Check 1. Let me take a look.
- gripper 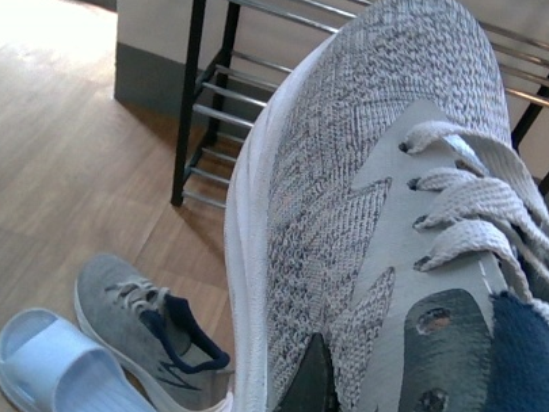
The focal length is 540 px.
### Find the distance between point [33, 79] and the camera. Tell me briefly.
Somewhere near 1.056 meters.

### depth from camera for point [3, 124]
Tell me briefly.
Looks like 0.940 meters.

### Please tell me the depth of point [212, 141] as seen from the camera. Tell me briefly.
0.999 meters or so.

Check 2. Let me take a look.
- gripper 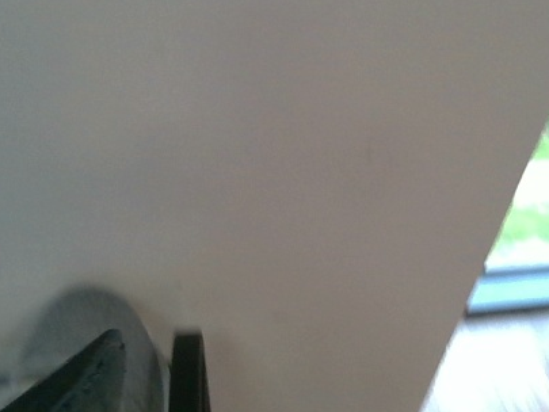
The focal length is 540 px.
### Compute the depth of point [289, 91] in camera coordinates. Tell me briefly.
Roughly 0.299 meters.

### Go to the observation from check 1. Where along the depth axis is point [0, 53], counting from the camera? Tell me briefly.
Approximately 1.095 meters.

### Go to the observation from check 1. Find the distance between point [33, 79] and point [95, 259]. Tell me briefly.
Close to 0.492 meters.

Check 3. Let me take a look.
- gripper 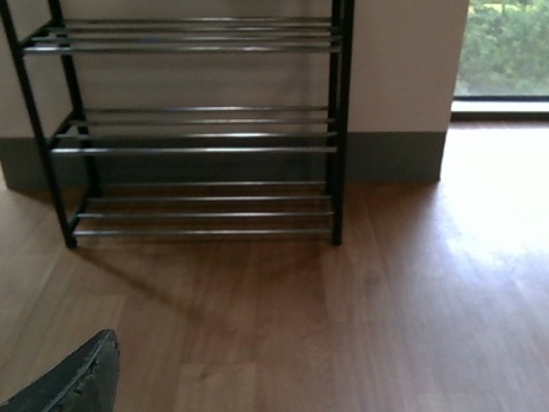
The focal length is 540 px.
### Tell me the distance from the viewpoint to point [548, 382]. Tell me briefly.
Looks like 0.716 meters.

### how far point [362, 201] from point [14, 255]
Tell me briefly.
~0.692 meters

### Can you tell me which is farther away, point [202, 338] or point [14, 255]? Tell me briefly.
Point [14, 255], I'd say.

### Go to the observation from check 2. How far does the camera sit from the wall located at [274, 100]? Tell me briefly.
0.302 meters.

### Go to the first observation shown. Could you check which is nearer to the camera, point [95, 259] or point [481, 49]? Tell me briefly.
Closer: point [481, 49]

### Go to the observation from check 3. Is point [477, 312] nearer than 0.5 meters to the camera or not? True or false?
false

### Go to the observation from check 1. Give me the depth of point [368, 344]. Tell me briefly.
Close to 0.082 meters.

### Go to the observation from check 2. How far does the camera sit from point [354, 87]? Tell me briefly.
0.301 meters.

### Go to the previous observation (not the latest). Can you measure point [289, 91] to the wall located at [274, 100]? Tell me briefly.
0.010 meters or so.

